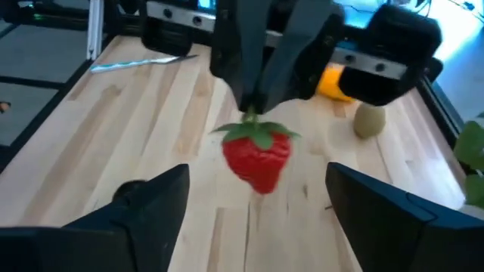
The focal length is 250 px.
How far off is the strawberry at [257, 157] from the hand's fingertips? Approx. 0.9 cm
